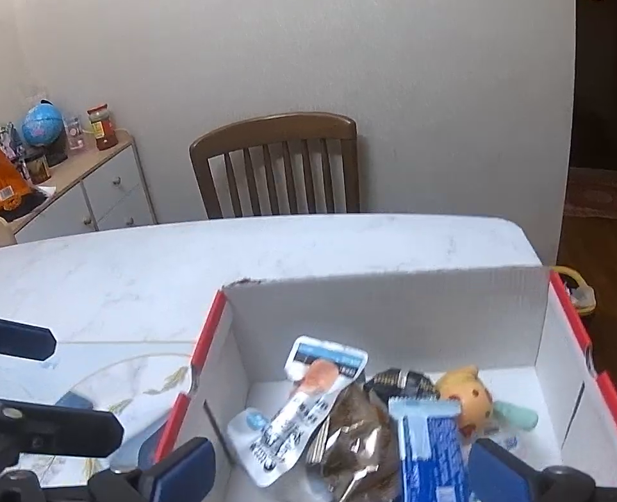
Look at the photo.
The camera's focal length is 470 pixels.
Operator: Tell me the distance between the camera and the chair located at (277, 165). Roughly is fine.
Robot: 1.3 metres.
Operator: please estimate depth for the point at (612, 234)
Roughly is fine.
Robot: 2.0 metres.
Operator: At what distance from the camera does the point at (560, 99) appear? Roughly is fine.
Robot: 1.1 metres.
Operator: Camera-to-point at (600, 194) range? Roughly is fine.
Robot: 2.4 metres.
Operator: the point at (161, 83) vs the point at (282, 420), which is further away
Robot: The point at (161, 83).
Operator: how far away is the point at (604, 317) from the camera in this shot
Roughly is fine.
Robot: 1.5 metres.
